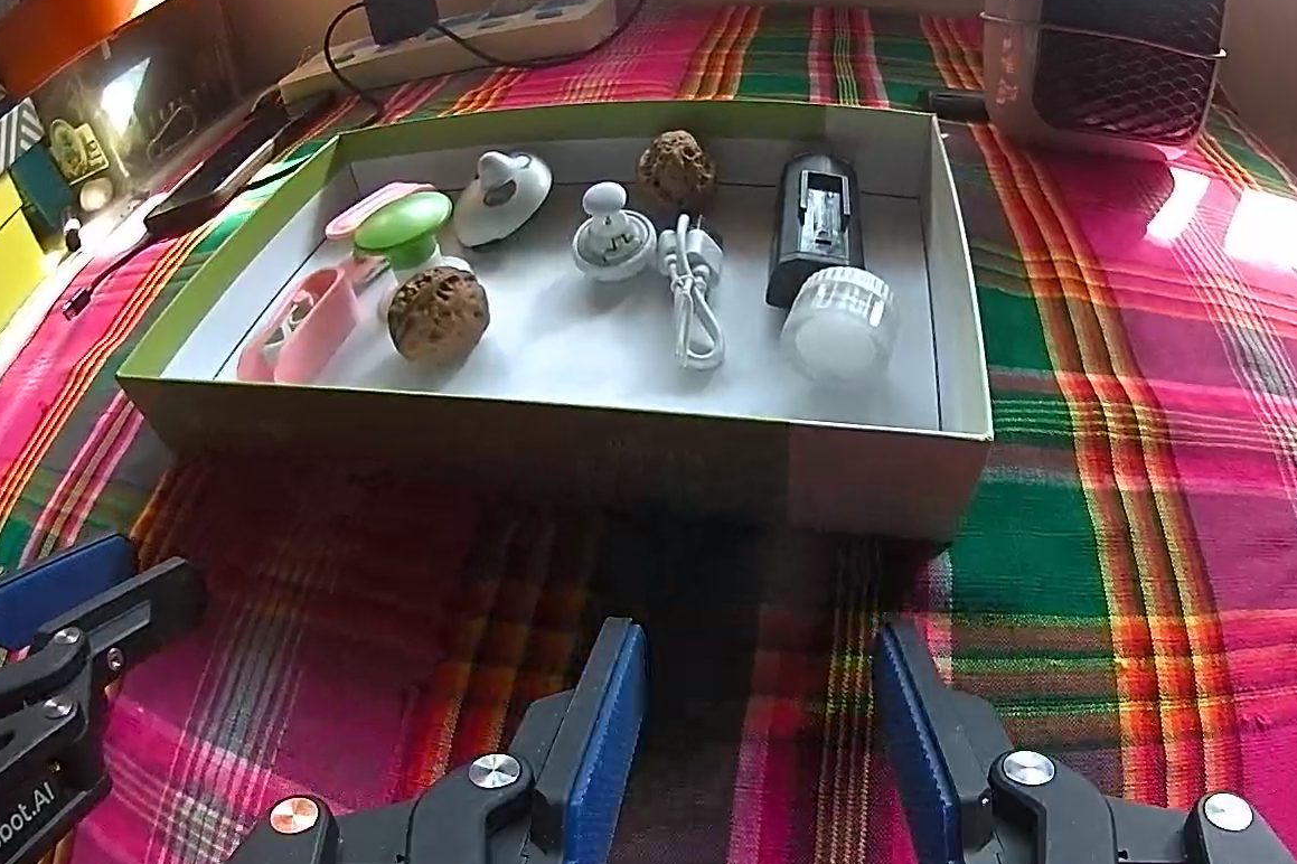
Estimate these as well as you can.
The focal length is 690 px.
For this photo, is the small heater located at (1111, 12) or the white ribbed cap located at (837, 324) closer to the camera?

white ribbed cap

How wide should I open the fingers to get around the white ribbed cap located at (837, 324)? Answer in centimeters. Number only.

2.5

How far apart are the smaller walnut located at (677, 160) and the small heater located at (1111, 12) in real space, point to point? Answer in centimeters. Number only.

19.0

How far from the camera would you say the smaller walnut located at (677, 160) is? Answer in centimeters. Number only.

20.1

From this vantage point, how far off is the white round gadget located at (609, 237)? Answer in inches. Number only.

7.6

